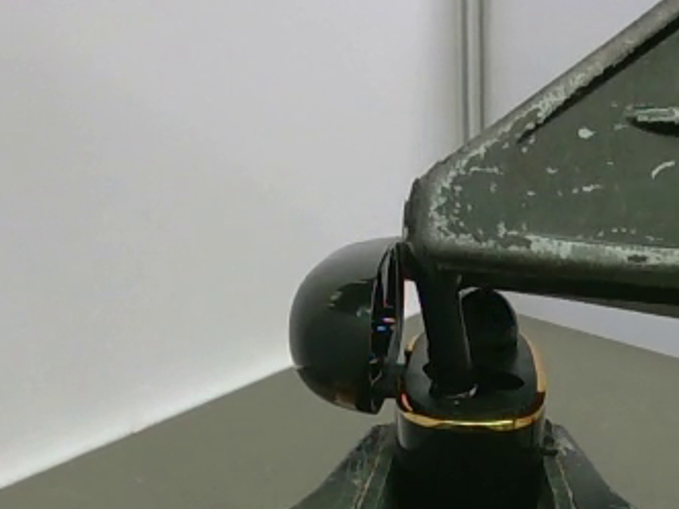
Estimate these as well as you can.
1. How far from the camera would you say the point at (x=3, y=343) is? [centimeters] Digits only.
68.9
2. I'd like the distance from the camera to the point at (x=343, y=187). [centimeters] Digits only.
90.3
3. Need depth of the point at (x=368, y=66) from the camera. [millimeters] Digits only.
898
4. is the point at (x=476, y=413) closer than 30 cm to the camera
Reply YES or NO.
YES
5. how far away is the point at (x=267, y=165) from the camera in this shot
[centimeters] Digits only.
83.2
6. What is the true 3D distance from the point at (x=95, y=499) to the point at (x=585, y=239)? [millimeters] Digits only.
606
